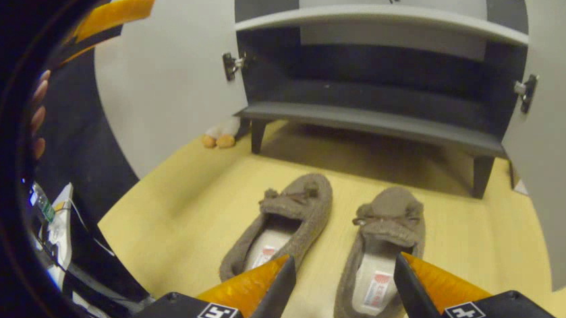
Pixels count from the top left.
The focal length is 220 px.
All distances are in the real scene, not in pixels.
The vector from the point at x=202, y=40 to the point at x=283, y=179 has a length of 303mm.
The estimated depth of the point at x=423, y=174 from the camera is 315mm.
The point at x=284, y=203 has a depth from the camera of 220mm.
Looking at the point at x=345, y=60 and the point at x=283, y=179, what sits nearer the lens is the point at x=283, y=179.
